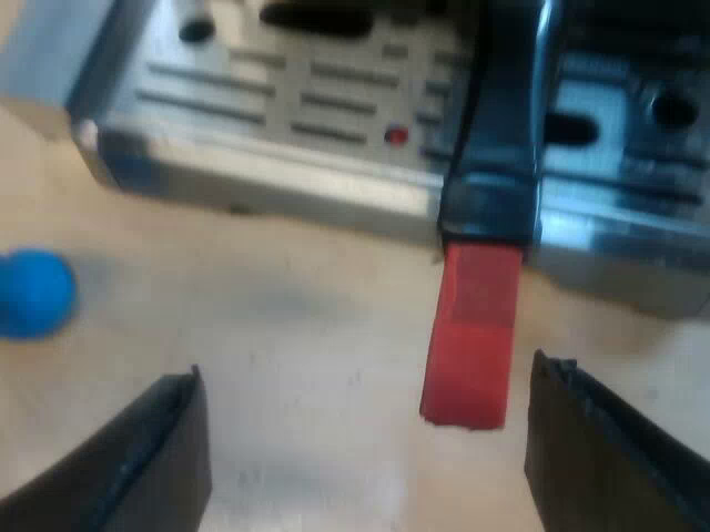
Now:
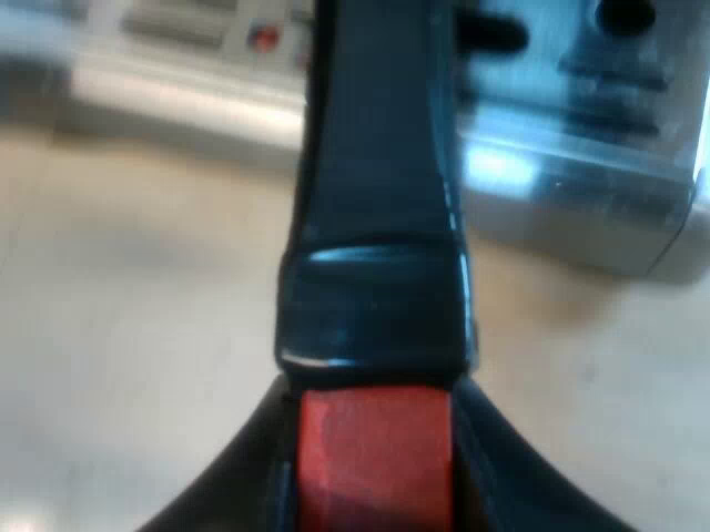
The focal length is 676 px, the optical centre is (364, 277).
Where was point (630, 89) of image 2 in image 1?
[680, 169]
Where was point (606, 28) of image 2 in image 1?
[659, 122]
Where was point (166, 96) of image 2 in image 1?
[325, 179]
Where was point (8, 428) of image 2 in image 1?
hidden
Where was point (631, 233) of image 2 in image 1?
[684, 277]
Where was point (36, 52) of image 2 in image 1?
[229, 147]
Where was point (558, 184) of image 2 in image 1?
[625, 241]
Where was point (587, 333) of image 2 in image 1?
[651, 355]
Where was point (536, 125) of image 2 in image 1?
[607, 197]
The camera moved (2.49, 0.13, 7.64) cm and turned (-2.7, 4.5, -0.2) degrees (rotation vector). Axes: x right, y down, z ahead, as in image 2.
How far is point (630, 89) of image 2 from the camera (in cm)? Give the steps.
In image 1: (680, 169)
Lens distortion: small
With the camera's turn undone = (680, 169) rotated by (2.7, -4.5, 0.2) degrees = (620, 141)
Disparity in y = 141 - 89 = 52 px
Pixels from centre = 141 - 277 = -136 px
Depth = (focal length * move down - pixels from centre * move ahead) / disparity = (676 * 0.13 - (-136) * 7.64) / 52 = (87.88 - (-1039.04)) / 52 = 1126.92 / 52 = 21.7 cm
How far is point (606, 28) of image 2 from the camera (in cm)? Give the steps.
In image 1: (659, 122)
Lens distortion: small
With the camera's turn undone = (659, 122) rotated by (2.7, -4.5, 0.2) degrees = (601, 94)
Disparity in y = 94 - 28 = 66 px
Pixels from centre = 94 - 277 = -183 px
Depth = (focal length * move down - pixels from centre * move ahead) / disparity = (676 * 0.13 - (-183) * 7.64) / 66 = (87.88 - (-1398.12)) / 66 = 1486 / 66 = 22.5 cm
